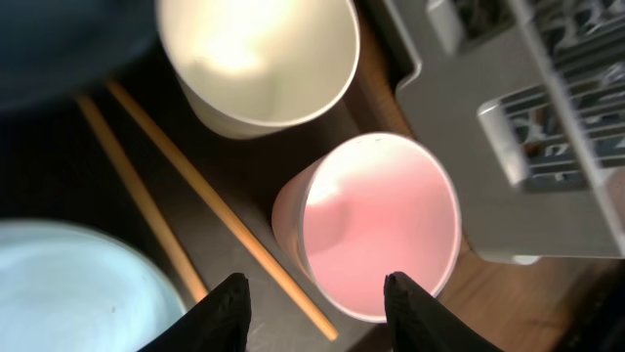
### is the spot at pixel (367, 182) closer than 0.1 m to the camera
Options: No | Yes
No

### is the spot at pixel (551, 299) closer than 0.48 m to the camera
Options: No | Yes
Yes

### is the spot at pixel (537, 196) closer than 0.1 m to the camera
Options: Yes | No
No

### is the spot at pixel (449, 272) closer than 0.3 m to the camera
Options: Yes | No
Yes

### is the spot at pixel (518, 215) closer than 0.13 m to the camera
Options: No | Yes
No

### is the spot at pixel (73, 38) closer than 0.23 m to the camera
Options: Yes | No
Yes

